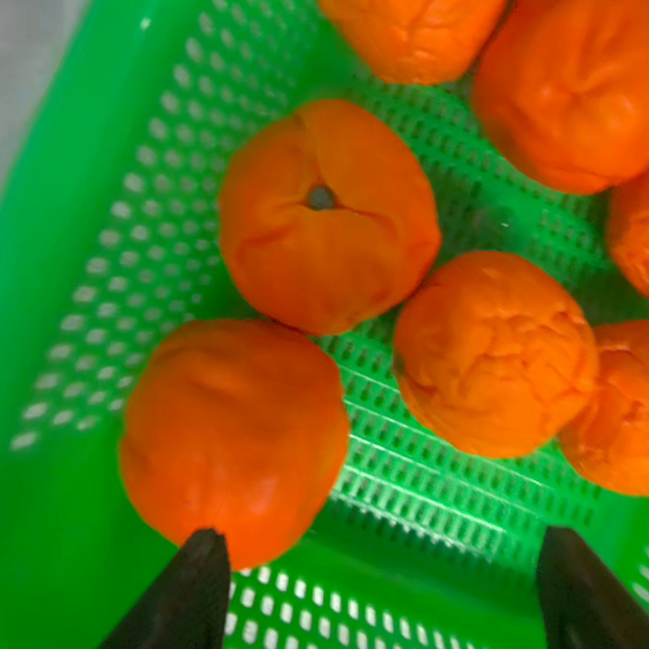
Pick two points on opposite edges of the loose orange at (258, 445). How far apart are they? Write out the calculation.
Real span ≈ 6.5 cm
Edges: (132, 391), (336, 479)
Span in the image = √((336 − 132)² + (479 − 391)²) = 222 px
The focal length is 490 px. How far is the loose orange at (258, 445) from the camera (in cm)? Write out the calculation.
Distance from the camera = focal length × real span / span in the image = 490 × 6.5 / 222 = 14.3 cm
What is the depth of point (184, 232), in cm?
15.1
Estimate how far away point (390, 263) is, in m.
0.145
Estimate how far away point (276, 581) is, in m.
0.171
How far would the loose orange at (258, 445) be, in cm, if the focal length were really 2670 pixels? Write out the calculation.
Distance from the camera = focal length × real span / span in the image = 2670 × 6.5 / 222 = 78.2 cm
